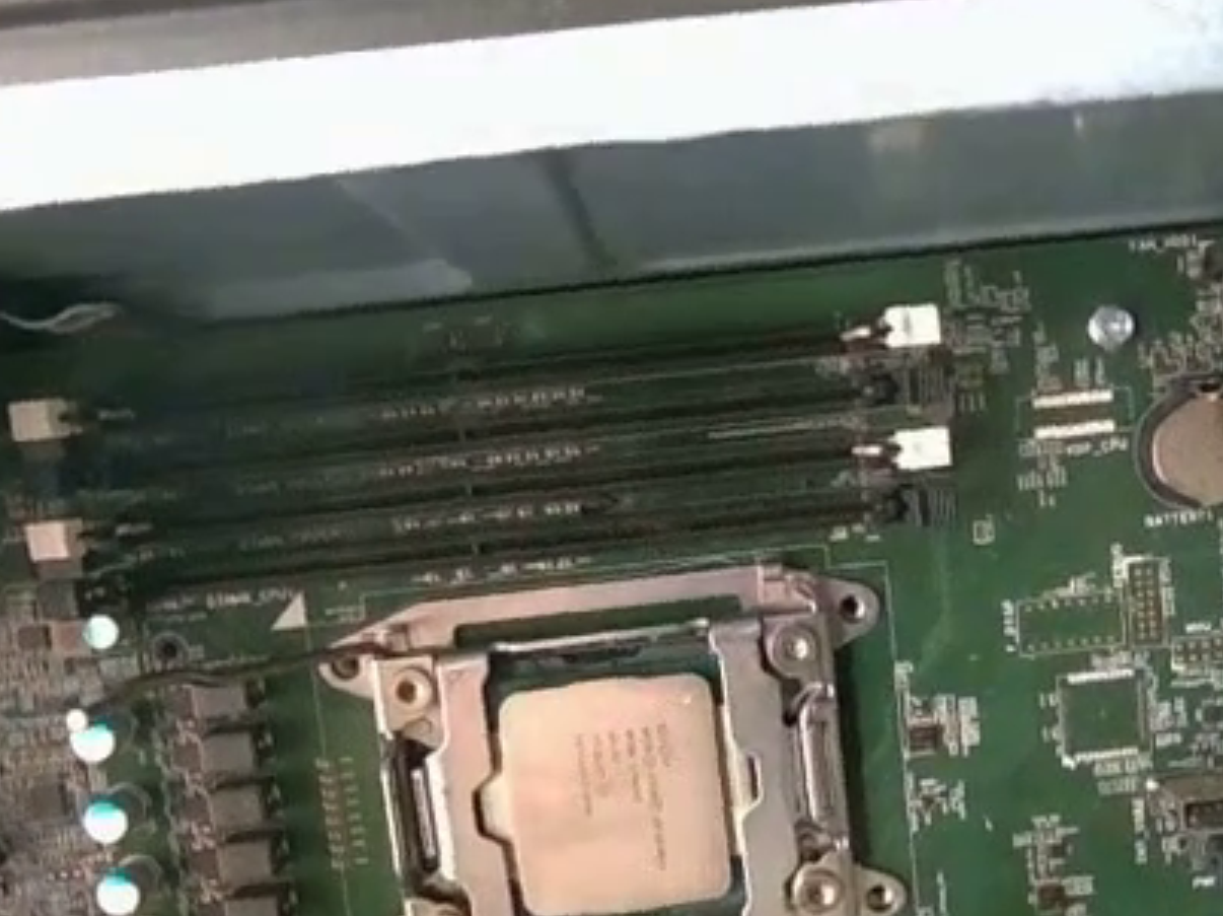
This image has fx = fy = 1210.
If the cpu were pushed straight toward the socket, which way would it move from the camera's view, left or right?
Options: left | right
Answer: left
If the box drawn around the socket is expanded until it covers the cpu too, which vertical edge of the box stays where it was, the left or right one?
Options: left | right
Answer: left
